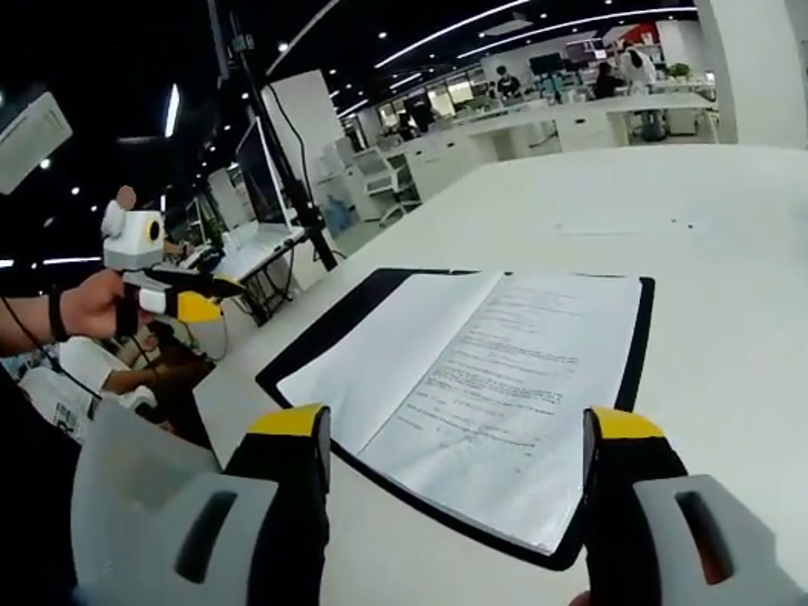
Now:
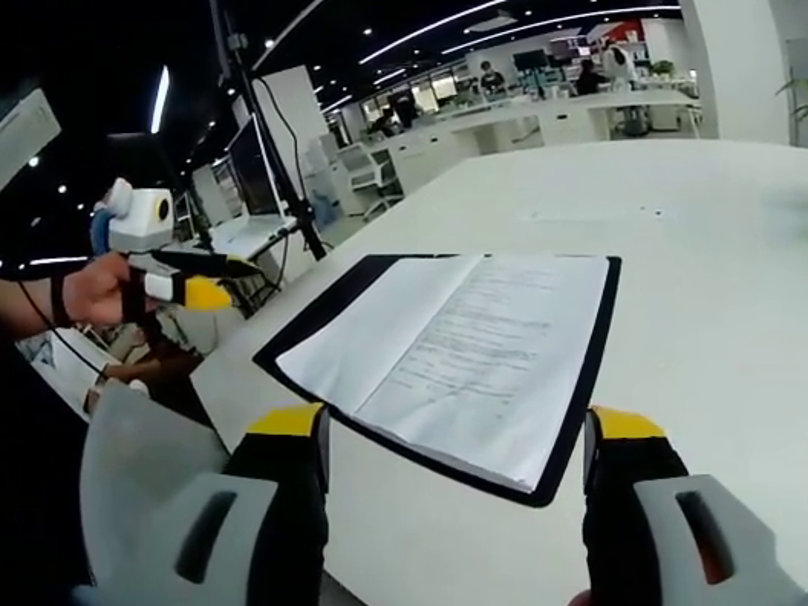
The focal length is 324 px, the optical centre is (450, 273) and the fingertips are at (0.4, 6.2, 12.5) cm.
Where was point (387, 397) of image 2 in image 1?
[394, 437]
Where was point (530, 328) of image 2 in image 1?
[555, 362]
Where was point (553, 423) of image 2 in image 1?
[577, 478]
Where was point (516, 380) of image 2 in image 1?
[539, 426]
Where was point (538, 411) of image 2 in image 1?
[563, 465]
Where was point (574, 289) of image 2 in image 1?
[604, 316]
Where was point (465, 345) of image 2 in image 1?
[482, 380]
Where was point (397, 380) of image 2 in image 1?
[404, 418]
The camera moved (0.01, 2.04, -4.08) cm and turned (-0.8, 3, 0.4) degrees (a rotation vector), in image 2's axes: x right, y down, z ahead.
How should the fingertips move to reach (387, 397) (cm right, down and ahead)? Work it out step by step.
Match in image 1: (394, 437)
Lens distortion: too large to triangulate
Estimated depth ≈ 29.7 cm
Right of the camera ≈ -6.1 cm
Down from the camera ≈ 12.1 cm
From the fingertips = (right, down, depth) - fingertips = (-6.1, 12.1, 29.7) - (0.4, 6.2, 12.5) = (-6.5, 5.9, 17.2) cm
Between the fingers? no
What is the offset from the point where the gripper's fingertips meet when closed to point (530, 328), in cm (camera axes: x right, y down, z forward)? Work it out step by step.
Match in image 1: (555, 362)
Lens distortion: too large to triangulate
Estimated depth ≈ 32.4 cm
Right of the camera ≈ 8.3 cm
Down from the camera ≈ 5.6 cm
From the fingertips = (right, down, depth) - fingertips = (8.3, 5.6, 32.4) - (0.4, 6.2, 12.5) = (7.9, -0.6, 19.9) cm
Between the fingers? no
